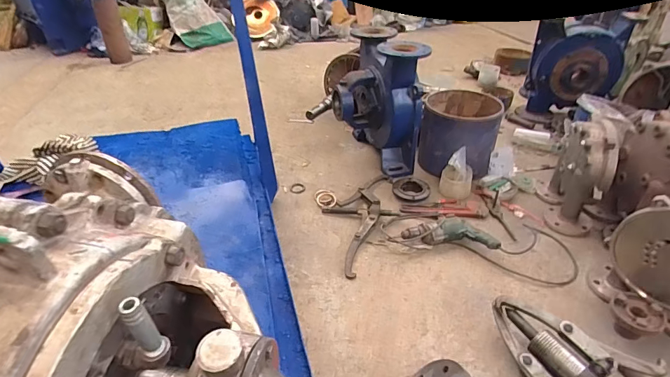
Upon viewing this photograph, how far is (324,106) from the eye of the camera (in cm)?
179.8

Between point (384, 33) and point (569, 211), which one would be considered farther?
point (384, 33)

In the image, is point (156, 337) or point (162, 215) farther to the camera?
point (162, 215)

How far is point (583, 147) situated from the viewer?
125.5 cm

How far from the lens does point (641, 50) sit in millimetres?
2049

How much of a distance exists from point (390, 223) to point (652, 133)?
33.11 inches

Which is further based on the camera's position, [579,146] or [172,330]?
[579,146]

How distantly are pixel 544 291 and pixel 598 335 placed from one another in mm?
162

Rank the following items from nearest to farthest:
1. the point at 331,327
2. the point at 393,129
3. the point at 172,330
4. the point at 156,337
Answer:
the point at 156,337, the point at 172,330, the point at 331,327, the point at 393,129

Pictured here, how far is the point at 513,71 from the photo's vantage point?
2.532 m

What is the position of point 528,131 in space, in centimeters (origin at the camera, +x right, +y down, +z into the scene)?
(91.0, -26.9, 186.1)

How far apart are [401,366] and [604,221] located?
34.93 inches

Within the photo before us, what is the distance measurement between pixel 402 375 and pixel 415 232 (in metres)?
0.462

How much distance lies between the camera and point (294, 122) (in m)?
2.055

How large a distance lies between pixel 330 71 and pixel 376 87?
0.550m

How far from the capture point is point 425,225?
4.211ft

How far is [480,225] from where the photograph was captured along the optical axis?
137.6 cm

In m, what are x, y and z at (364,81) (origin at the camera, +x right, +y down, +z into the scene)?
(0.118, -0.432, 1.596)

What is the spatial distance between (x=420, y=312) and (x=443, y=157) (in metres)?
0.680

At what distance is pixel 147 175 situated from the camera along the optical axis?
1252 millimetres

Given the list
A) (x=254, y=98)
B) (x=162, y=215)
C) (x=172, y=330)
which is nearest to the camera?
(x=172, y=330)

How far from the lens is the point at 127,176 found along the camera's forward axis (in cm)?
72.7

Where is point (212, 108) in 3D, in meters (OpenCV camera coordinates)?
(-0.695, -0.454, 2.233)
